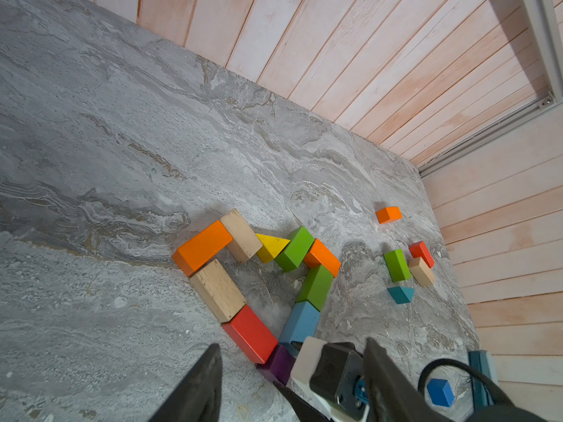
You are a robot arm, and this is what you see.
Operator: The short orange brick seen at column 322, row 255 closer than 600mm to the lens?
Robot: Yes
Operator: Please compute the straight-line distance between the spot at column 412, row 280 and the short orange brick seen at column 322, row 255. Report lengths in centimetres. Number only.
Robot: 30.5
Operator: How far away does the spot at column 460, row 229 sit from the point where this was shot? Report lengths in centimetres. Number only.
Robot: 73.9
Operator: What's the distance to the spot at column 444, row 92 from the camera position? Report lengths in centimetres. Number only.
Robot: 56.1
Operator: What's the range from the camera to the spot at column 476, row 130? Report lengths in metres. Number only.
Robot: 0.704
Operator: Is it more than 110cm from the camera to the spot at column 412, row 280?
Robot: No
